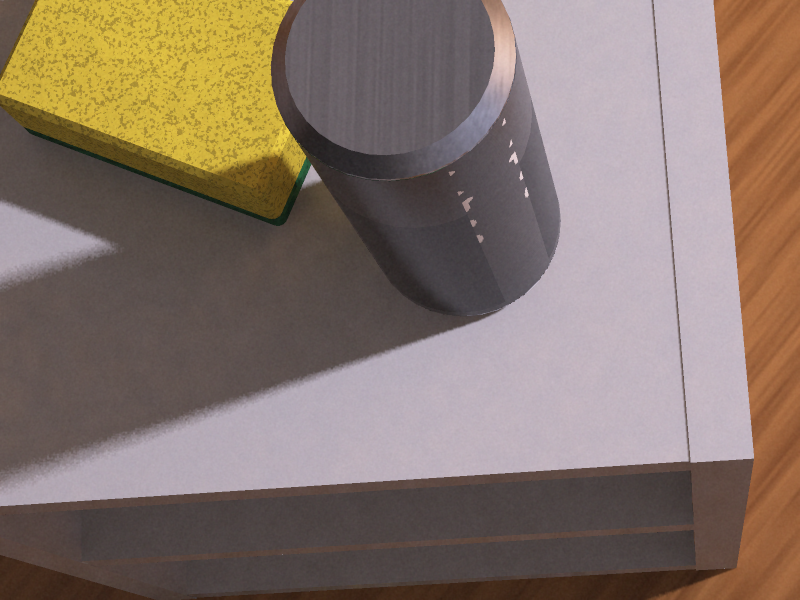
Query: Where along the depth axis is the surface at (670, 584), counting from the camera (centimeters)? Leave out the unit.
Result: 77.8
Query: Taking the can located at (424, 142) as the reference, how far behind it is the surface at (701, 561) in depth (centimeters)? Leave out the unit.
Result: 35.8
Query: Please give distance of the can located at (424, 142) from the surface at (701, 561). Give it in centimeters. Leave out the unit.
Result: 40.1
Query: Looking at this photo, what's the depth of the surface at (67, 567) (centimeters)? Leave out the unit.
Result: 67.2
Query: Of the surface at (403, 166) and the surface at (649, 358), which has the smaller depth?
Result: surface at (403, 166)
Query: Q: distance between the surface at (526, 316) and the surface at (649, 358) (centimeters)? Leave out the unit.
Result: 3.6
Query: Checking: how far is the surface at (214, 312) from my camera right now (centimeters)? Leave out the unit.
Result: 52.6
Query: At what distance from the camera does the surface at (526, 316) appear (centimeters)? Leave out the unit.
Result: 51.1
